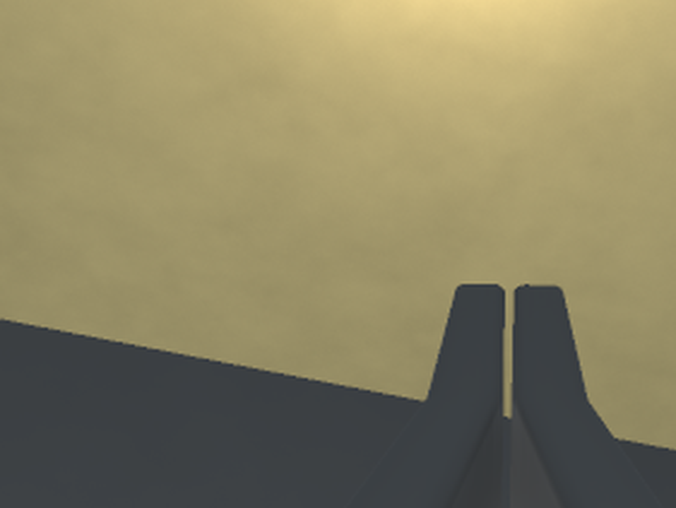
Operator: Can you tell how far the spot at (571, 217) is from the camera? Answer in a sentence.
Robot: The spot at (571, 217) lies at roughly 53.1 cm from the camera.
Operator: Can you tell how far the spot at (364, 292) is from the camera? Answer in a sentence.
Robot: The spot at (364, 292) lies at roughly 59.7 cm from the camera.
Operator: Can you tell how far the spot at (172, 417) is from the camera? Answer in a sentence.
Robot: The spot at (172, 417) lies at roughly 70.2 cm from the camera.
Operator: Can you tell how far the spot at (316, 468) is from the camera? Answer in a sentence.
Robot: The spot at (316, 468) lies at roughly 68.9 cm from the camera.
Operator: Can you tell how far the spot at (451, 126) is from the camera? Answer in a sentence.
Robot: The spot at (451, 126) lies at roughly 50.0 cm from the camera.
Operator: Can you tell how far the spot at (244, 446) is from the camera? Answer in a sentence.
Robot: The spot at (244, 446) lies at roughly 69.4 cm from the camera.
